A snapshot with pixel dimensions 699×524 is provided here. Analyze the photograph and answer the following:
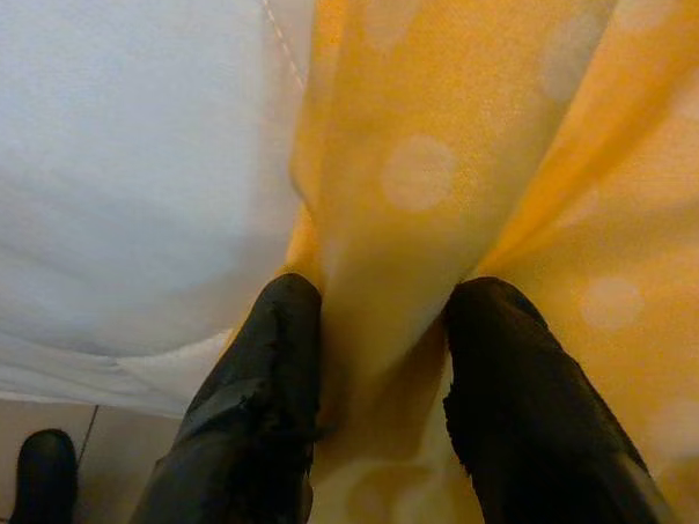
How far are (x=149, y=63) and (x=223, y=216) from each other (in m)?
0.033

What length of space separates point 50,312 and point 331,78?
9.9 cm

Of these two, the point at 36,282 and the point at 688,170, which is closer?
the point at 688,170

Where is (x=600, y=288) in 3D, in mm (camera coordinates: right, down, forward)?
(50, 5, 94)

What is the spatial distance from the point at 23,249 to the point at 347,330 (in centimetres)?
8.4

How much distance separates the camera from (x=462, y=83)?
65 mm

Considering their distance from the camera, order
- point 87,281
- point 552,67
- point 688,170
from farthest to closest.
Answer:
point 87,281 → point 688,170 → point 552,67

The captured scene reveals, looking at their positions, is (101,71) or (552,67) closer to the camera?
(552,67)

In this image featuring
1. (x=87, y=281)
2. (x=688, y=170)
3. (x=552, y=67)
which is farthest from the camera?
(x=87, y=281)

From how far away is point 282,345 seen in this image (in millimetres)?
69

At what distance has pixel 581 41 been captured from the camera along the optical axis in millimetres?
65

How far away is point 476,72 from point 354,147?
0.022 meters

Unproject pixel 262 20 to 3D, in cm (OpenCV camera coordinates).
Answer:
(-1.6, -4.4, 8.5)

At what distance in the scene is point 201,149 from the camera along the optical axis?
97mm

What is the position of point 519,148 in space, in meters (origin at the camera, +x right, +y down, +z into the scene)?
(0.025, -0.017, 0.069)

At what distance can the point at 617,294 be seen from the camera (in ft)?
0.311

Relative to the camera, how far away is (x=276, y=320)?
7.5 centimetres

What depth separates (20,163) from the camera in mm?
99

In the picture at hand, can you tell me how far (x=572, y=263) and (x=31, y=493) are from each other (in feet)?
2.233

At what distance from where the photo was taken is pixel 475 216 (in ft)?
0.234

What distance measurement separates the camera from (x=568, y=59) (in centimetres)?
6.6

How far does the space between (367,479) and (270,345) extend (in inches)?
1.91
